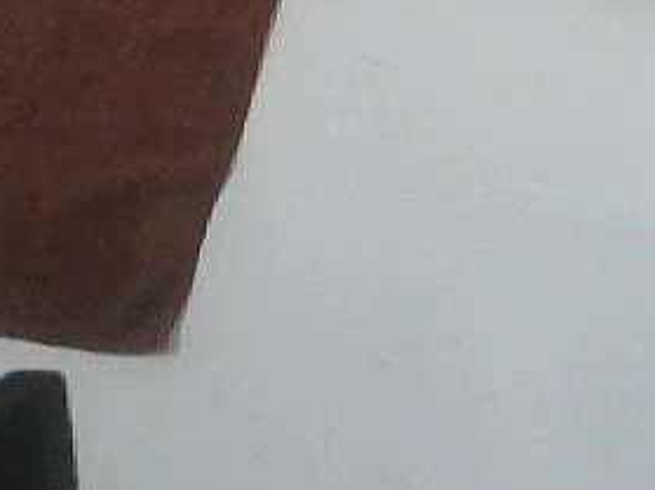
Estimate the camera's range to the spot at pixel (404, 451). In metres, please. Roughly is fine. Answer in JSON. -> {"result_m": 0.38}
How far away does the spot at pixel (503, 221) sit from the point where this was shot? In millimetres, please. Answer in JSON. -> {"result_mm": 421}
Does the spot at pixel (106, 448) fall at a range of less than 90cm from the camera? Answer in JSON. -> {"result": true}
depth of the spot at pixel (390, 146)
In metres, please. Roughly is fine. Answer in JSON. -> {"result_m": 0.45}
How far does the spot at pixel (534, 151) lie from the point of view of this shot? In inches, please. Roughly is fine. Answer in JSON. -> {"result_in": 17}
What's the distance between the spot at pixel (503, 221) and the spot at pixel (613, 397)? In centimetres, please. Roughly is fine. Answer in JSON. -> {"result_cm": 8}
